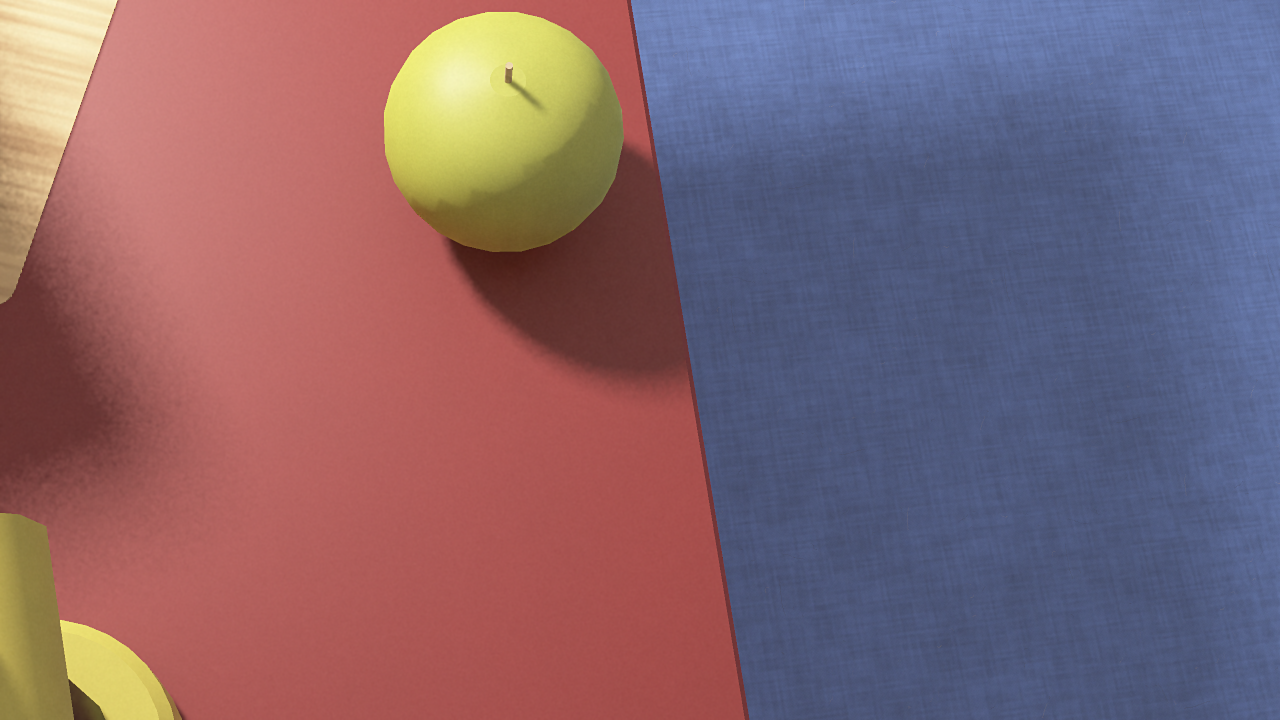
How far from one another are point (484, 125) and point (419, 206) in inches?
1.70

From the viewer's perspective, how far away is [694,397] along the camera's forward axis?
662 mm

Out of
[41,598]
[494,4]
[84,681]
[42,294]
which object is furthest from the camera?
[494,4]

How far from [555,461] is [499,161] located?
0.110 m

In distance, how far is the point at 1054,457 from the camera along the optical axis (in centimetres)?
148.3

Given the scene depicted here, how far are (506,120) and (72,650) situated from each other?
8.57 inches

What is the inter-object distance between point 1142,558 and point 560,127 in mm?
981

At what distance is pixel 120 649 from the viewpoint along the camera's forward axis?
1.899 ft

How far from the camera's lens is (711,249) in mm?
1512

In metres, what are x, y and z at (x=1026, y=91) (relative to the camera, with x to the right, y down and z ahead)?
(0.334, -0.232, 1.592)

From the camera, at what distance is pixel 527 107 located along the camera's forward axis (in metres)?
0.608

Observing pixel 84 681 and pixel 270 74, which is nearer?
pixel 84 681

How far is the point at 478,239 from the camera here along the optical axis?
0.632 meters

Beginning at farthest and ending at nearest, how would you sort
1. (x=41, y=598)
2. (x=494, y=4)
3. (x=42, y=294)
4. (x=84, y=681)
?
(x=494, y=4) → (x=42, y=294) → (x=84, y=681) → (x=41, y=598)

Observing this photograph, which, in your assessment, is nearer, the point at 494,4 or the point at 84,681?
the point at 84,681

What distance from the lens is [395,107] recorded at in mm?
624

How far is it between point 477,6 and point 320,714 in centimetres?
27.3

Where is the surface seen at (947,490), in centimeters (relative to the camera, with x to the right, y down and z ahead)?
(24.4, 10.4, 146.5)

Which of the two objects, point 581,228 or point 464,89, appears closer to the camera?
point 464,89

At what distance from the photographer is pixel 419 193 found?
2.048 ft

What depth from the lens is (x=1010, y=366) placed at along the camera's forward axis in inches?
59.28

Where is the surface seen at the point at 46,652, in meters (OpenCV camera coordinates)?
(-0.143, 0.071, 0.445)

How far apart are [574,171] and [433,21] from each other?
0.394 ft
